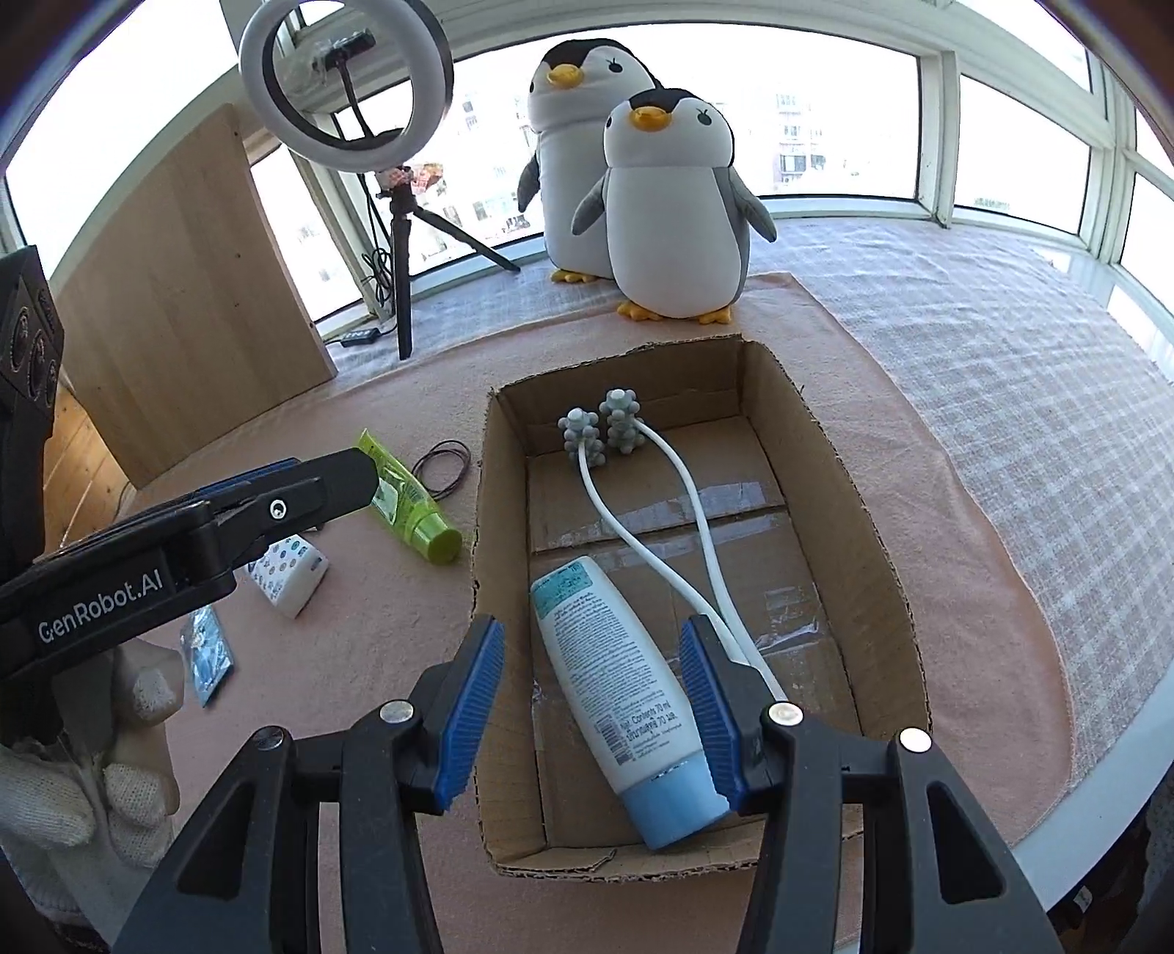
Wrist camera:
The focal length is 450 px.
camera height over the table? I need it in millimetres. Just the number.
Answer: 224
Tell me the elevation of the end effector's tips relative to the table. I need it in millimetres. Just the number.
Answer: 101
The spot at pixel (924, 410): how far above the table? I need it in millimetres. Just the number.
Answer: 0
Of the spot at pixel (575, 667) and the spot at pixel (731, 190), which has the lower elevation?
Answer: spot at pixel (575, 667)
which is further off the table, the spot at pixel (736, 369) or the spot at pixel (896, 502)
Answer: spot at pixel (736, 369)
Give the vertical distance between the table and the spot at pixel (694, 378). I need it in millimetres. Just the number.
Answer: 39
